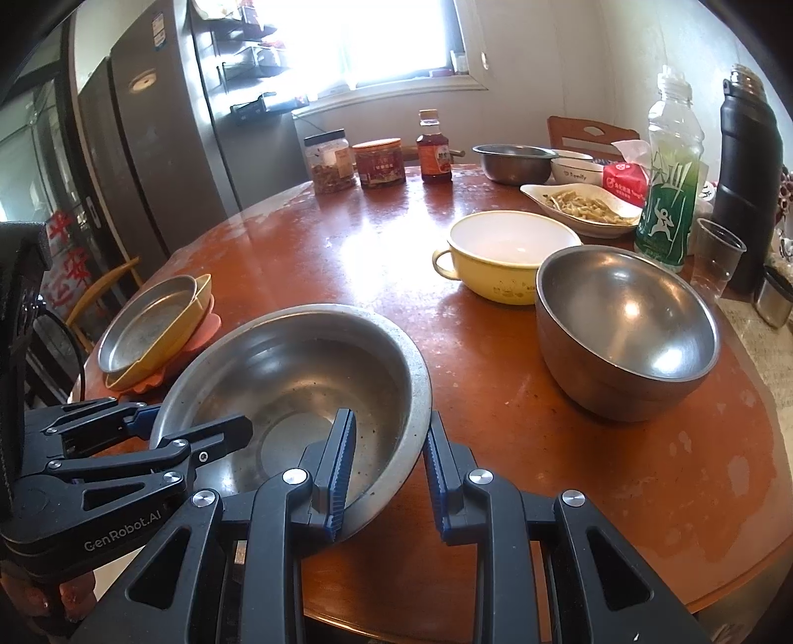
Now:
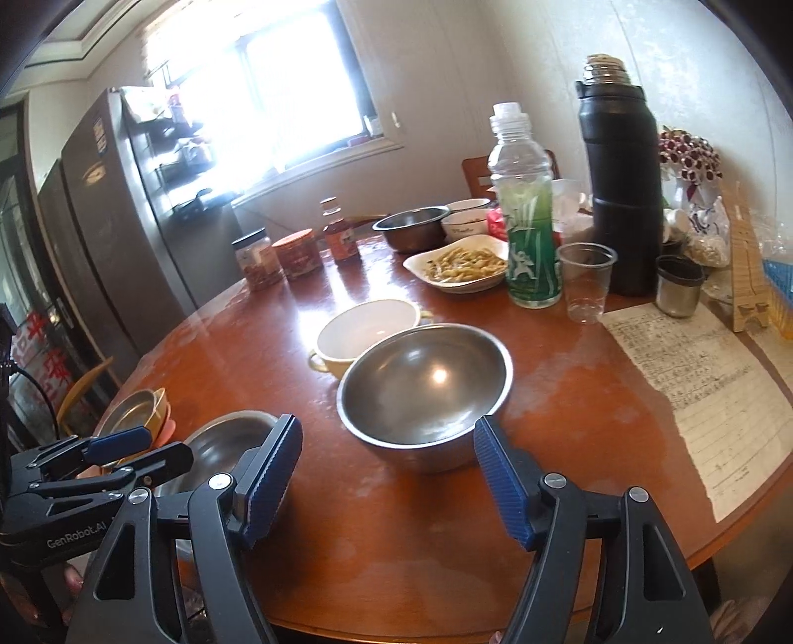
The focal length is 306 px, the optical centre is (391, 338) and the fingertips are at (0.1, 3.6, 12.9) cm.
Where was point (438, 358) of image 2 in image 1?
[628, 287]
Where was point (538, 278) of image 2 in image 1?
[673, 241]
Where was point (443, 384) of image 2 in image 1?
[632, 318]
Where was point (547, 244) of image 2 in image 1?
[689, 211]
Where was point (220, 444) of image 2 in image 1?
[283, 347]
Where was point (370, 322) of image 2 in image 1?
[509, 233]
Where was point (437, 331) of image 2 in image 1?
[627, 257]
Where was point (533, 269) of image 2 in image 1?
[671, 231]
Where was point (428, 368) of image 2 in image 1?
[618, 295]
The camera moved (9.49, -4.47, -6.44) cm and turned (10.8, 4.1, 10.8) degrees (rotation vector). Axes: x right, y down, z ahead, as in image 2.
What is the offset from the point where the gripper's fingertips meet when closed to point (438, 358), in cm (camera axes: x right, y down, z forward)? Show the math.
Same point in image 1: (628, 287)
Lens distortion: too large to triangulate
Estimated depth ≈ 23.5 cm
Right of the camera = (x - centre x) * depth / focal length = (438 - 391) * 23.5 / 306 = 3.6 cm
Down from the camera = (y - centre y) * depth / focal length = (358 - 338) * 23.5 / 306 = 1.5 cm
Offset = (right, down, depth) - fingertips = (3.6, 1.5, 23.5) - (0.1, 3.6, 12.9) = (3.5, -2.1, 10.6) cm
Between the fingers? no
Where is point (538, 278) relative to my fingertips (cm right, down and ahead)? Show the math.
Same point in image 1: (673, 241)
Lens distortion: too large to triangulate
Estimated depth ≈ 30.7 cm
Right of the camera ≈ 16.3 cm
Down from the camera ≈ -6.7 cm
Offset = (right, down, depth) - fingertips = (16.3, -6.7, 30.7) - (0.1, 3.6, 12.9) = (16.2, -10.3, 17.8) cm
Between the fingers? no
